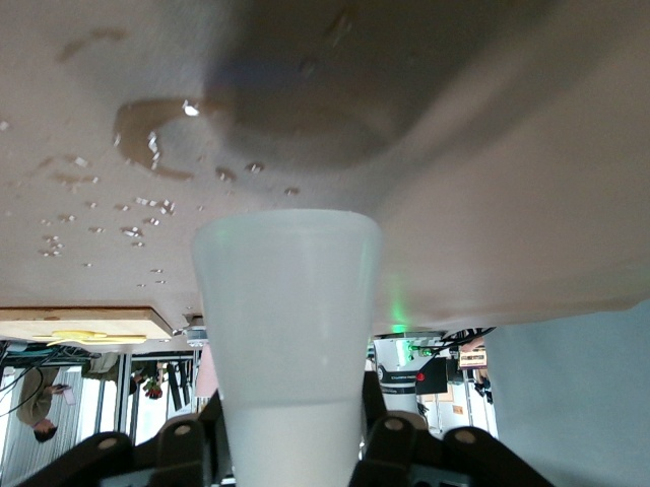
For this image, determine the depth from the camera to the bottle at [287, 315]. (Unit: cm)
Estimated at 12.1 cm.
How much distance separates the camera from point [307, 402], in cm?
12.2 cm, roughly.
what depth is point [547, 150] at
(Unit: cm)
Its depth is about 16.1 cm.
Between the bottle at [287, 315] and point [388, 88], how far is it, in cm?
Roughly 7.6 cm.
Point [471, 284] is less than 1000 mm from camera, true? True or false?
True.
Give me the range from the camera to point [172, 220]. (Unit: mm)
It's roughly 219 mm from the lens.
